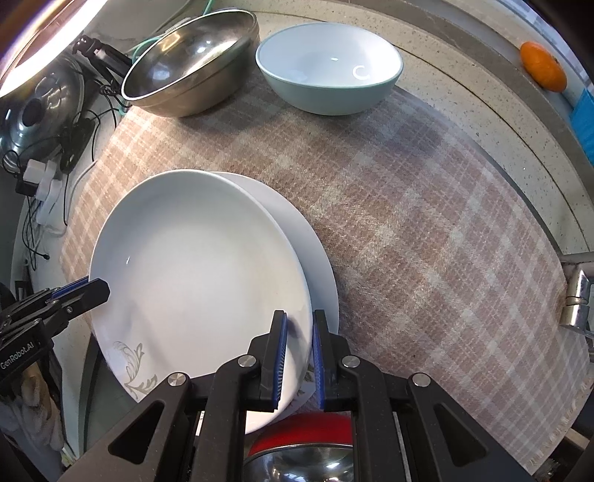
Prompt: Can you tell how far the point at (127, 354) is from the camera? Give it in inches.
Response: 5.5 inches

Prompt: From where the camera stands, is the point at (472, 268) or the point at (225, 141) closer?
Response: the point at (472, 268)

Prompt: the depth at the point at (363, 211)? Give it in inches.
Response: 6.3 inches

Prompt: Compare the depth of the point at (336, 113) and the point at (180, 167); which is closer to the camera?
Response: the point at (336, 113)

